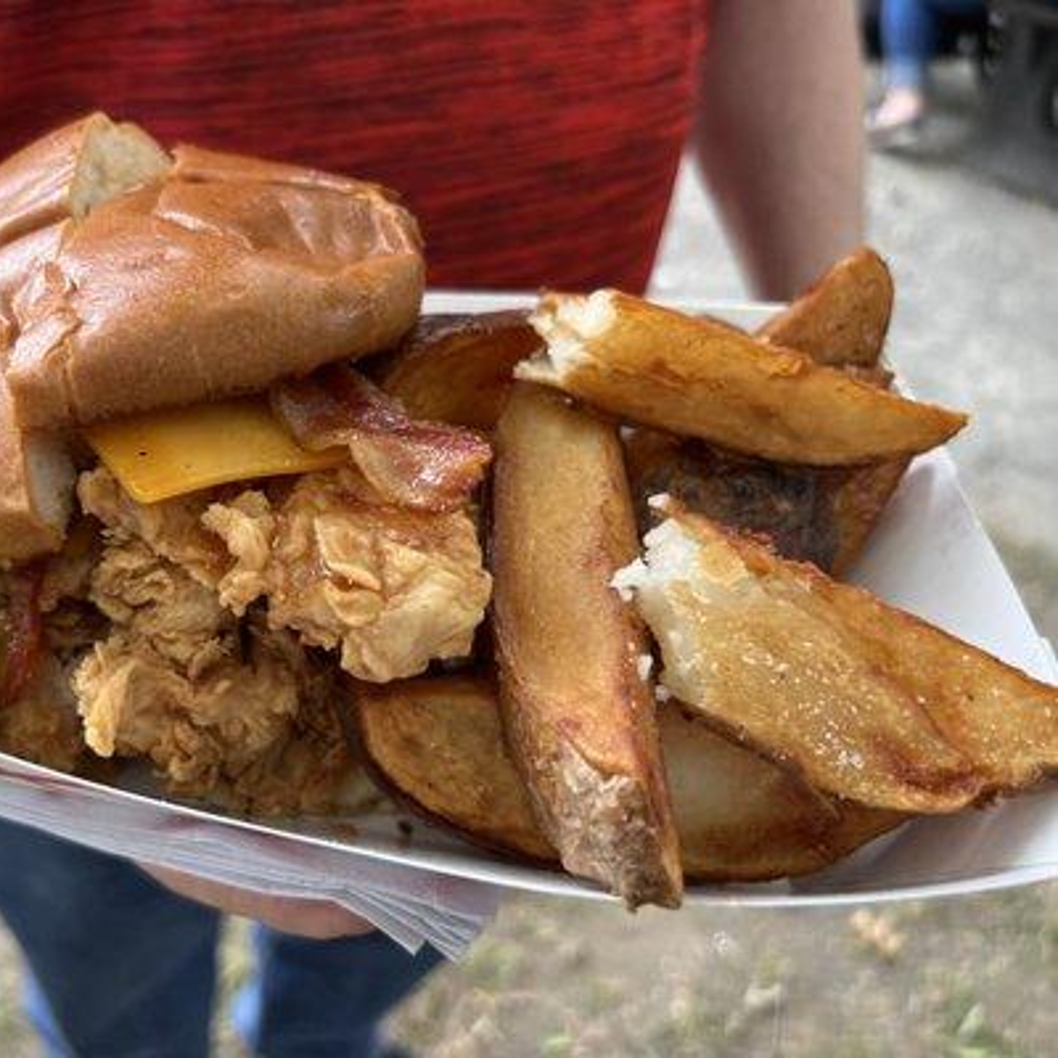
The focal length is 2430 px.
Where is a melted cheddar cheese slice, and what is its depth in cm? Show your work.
Location: (202, 448)
Edges: (96, 450), (345, 448)
Size in pixels = sqrt((345 - 96)**2 + (450 - 448)**2) = 249 px
Physical size ~ 4.4 cm
Depth = focal length * physical size / size in pixels = 2430 * 4.4 / 249 = 42.9 cm
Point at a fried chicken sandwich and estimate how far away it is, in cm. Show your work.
Location: (175, 458)
Edges: (48, 136), (324, 808)
Size in pixels = sqrt((324 - 48)**2 + (808 - 136)**2) = 726 px
Physical size ~ 12.9 cm
Depth = focal length * physical size / size in pixels = 2430 * 12.9 / 726 = 43.2 cm
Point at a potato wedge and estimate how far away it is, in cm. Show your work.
Location: (699, 771)
Edges: (355, 733), (890, 829)
Size in pixels = sqrt((890 - 355)**2 + (829 - 733)**2) = 544 px
Physical size ~ 9.7 cm
Depth = focal length * physical size / size in pixels = 2430 * 9.7 / 544 = 43.3 cm
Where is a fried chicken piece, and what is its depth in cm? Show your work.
Location: (202, 670)
Edges: (80, 482), (300, 810)
Size in pixels = sqrt((300 - 80)**2 + (810 - 482)**2) = 395 px
Physical size ~ 7.1 cm
Depth = focal length * physical size / size in pixels = 2430 * 7.1 / 395 = 43.7 cm
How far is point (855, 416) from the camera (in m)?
0.455
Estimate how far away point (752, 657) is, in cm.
41.6
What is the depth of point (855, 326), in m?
0.484
